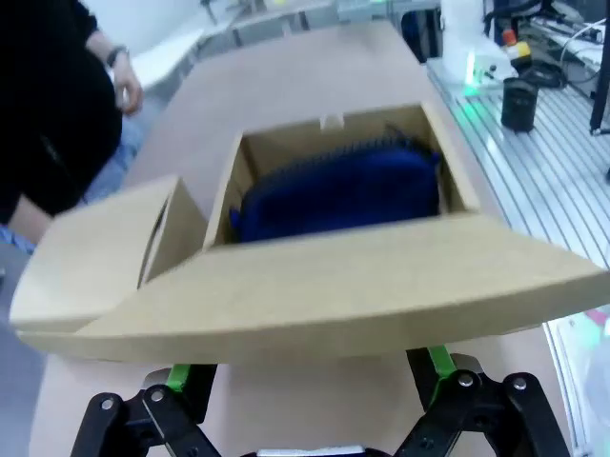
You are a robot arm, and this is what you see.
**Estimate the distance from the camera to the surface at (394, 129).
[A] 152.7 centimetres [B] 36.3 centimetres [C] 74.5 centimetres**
B

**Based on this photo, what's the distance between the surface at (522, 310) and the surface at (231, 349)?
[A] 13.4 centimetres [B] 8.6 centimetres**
B

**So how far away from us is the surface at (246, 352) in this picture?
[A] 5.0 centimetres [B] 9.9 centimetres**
B

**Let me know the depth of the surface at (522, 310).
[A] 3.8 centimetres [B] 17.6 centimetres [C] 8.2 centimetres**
C

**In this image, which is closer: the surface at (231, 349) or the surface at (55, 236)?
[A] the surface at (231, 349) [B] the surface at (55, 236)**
A

